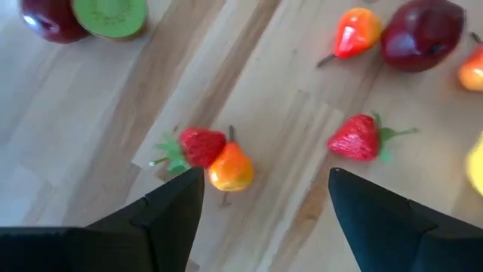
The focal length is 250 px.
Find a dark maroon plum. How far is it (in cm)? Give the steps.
Location: (423, 32)
Edge pixels: (391, 19), (452, 49)
Span in pixels = √((452 − 391)² + (49 − 19)²) = 68 px
True span ≈ 4.2 cm
Depth = focal length × true span / span in pixels = 250 × 4.2 / 68 = 15.4 cm
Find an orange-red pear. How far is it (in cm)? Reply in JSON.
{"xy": [355, 32], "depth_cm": 17.5}
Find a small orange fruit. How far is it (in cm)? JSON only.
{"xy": [231, 169], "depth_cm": 16.1}
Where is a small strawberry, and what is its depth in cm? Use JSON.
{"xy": [198, 145], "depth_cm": 16.6}
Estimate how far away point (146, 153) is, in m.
0.20
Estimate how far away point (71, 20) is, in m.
0.19
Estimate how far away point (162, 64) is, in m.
0.21
